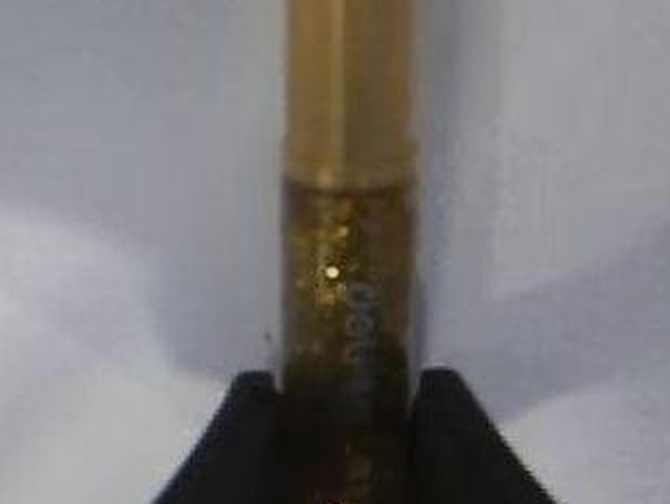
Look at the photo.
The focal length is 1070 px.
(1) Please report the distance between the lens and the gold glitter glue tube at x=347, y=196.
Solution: Around 10.4 centimeters.
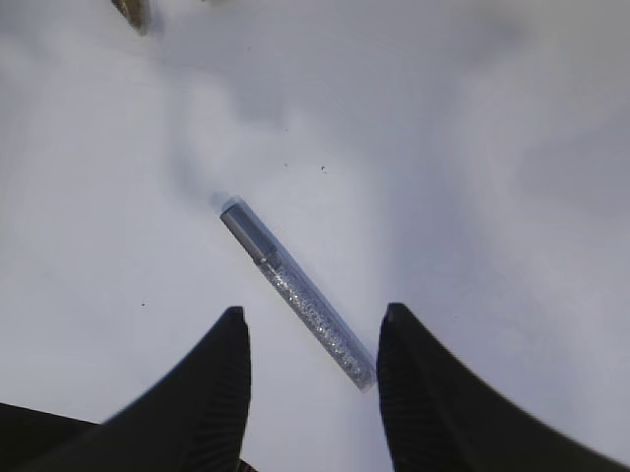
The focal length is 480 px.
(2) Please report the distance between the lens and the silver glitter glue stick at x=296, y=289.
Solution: Around 25.4 centimeters.
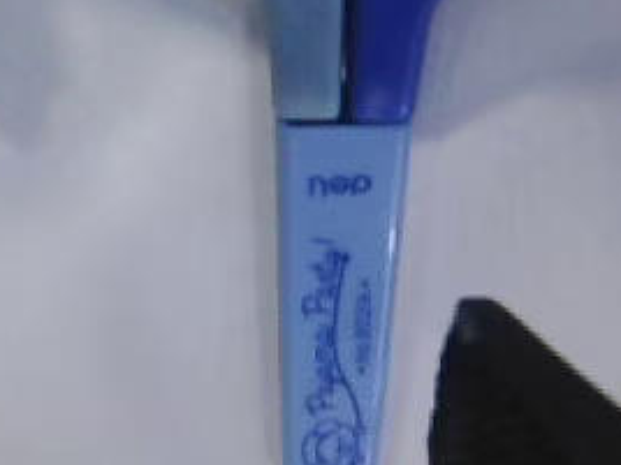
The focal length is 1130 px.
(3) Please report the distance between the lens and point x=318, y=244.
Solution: Around 16.0 centimeters.
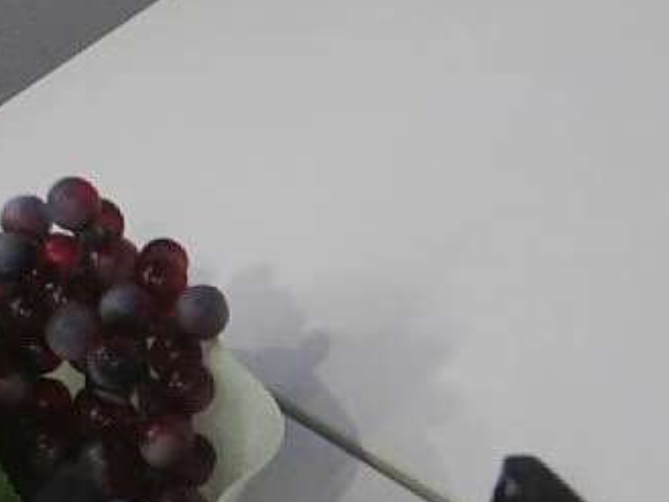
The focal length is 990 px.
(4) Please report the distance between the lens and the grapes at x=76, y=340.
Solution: Around 32.7 centimeters.
